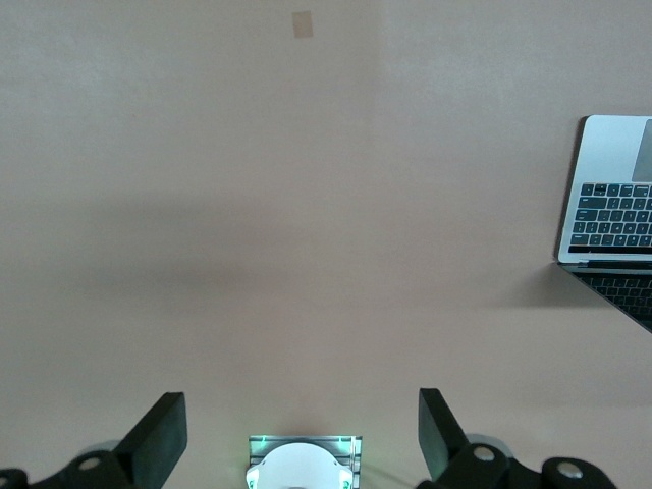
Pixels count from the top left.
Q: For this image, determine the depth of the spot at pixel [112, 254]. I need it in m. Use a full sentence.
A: The distance from the camera to the spot at pixel [112, 254] comes out to 0.578m.
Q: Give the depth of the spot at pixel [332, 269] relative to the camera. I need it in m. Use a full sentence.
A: The spot at pixel [332, 269] has a depth from the camera of 0.590m.
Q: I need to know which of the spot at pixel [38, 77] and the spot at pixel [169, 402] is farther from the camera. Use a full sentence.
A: Between the spot at pixel [38, 77] and the spot at pixel [169, 402], the object deeper in the scene is the spot at pixel [38, 77].
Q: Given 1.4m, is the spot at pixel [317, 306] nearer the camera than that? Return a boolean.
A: True
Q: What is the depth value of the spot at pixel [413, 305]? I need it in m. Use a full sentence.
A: Relative to the camera, the spot at pixel [413, 305] sits at a depth of 0.609m.
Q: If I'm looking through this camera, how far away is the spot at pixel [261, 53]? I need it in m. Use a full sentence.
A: Measured from the camera, the spot at pixel [261, 53] is 0.502m away.
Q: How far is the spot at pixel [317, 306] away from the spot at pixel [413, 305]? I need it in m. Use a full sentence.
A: In the real scene, the spot at pixel [317, 306] and the spot at pixel [413, 305] are separated by 0.148m, point to point.
